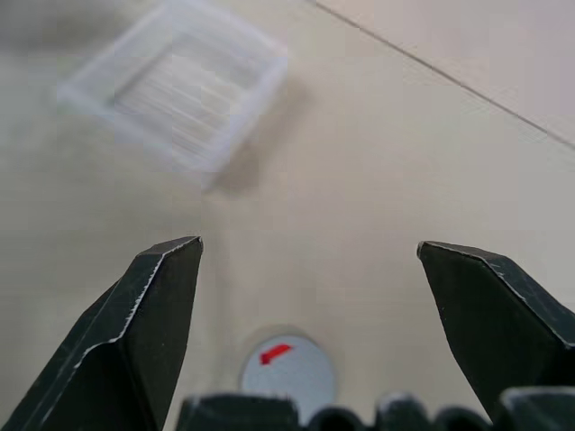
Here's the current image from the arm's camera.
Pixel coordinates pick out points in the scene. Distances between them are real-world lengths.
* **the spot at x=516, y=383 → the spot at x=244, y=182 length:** 0.189 m
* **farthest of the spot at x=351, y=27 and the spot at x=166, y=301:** the spot at x=351, y=27
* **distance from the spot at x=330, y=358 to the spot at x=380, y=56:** 0.250 m
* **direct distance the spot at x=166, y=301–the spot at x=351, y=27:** 0.312 m
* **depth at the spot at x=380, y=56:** 0.306 m
